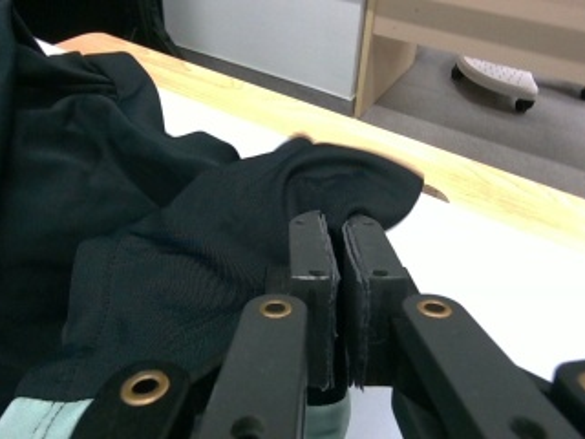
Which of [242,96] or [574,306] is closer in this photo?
[574,306]

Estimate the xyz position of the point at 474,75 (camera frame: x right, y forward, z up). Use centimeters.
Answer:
(74.1, 160.1, 58.4)

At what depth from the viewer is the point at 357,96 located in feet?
4.818

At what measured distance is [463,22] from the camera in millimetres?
1163

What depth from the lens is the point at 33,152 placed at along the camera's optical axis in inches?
6.50

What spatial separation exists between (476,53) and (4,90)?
1.315m

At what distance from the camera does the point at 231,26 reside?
1.585 metres

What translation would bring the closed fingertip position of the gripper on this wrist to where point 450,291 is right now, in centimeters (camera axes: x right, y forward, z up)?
(8.9, 13.4, -3.7)

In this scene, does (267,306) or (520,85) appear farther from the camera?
(520,85)

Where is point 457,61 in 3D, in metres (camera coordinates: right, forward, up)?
(0.720, 1.710, 0.687)

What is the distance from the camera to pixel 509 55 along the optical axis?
114.7cm

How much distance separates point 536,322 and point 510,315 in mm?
15

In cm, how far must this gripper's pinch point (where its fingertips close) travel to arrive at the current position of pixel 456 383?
6.3

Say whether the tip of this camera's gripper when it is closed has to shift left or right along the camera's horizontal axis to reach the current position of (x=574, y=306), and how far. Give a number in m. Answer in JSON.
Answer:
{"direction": "right", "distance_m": 0.163}

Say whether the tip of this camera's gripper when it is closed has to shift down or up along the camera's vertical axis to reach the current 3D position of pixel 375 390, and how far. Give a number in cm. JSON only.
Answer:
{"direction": "down", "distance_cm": 8.0}

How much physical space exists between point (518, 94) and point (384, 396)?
1655mm

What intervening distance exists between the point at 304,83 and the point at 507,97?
861 millimetres

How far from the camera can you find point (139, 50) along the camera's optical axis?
0.545 m

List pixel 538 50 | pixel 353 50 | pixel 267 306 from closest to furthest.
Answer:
pixel 267 306 < pixel 538 50 < pixel 353 50

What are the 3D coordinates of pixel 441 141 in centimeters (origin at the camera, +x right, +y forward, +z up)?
(53.8, 142.3, 28.0)

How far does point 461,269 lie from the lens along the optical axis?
0.259 metres

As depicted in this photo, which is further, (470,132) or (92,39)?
(470,132)

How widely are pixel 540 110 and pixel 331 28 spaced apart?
0.919 meters

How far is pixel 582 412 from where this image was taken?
1.94 inches

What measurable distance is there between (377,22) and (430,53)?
2.533 ft

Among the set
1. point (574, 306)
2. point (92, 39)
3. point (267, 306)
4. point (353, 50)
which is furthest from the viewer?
point (353, 50)

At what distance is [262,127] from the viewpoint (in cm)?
37.4
